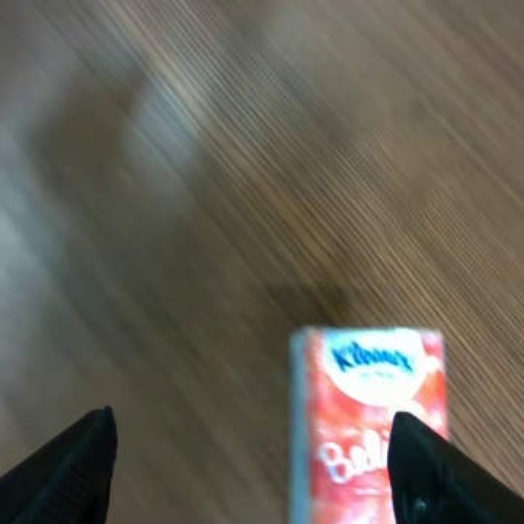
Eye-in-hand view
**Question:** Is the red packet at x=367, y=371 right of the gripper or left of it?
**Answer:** Right.

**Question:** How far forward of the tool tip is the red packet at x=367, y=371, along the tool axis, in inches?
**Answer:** 2.2 inches.

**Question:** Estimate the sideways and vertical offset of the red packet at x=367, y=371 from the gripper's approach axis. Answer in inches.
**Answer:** 1.5 inches right; 1.1 inches down.

